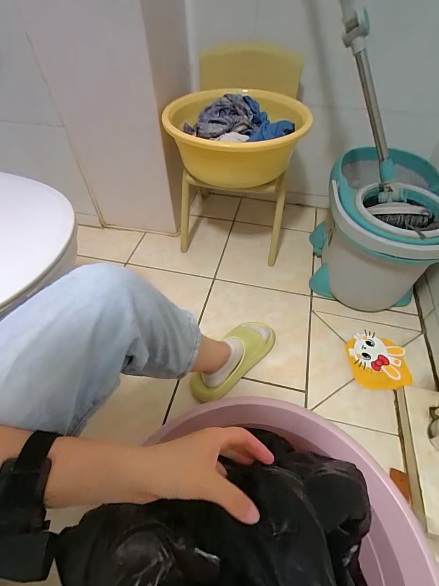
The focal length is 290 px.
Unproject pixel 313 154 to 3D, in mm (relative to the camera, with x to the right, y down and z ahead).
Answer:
(373, -549, 1158)

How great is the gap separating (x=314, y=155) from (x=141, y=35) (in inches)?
29.95

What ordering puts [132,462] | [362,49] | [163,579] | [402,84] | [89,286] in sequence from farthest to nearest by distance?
1. [402,84]
2. [362,49]
3. [163,579]
4. [89,286]
5. [132,462]

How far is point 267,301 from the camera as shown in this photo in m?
0.877

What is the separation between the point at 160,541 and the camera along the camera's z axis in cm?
35.7

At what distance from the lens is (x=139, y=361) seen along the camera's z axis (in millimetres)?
318

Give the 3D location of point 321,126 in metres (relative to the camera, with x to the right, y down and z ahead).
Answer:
(0.339, -0.555, 0.973)

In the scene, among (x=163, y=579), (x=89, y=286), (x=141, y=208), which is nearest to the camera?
(x=89, y=286)

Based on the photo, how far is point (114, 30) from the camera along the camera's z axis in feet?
2.225

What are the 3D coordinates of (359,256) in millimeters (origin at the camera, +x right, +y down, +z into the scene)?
(349, -92, 729)

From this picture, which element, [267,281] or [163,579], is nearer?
[163,579]

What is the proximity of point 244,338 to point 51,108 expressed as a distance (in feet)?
2.705

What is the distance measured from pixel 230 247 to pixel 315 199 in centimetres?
41.5

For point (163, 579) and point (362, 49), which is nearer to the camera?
point (163, 579)

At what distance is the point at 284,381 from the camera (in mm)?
712

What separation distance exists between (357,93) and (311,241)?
0.432 meters

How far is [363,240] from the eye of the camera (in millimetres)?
680

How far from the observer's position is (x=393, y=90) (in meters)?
0.805

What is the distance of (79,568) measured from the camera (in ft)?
1.141

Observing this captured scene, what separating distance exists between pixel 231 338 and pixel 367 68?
0.717 meters

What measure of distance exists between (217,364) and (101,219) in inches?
29.63

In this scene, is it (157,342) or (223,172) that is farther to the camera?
(223,172)

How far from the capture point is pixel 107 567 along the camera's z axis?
0.346 meters
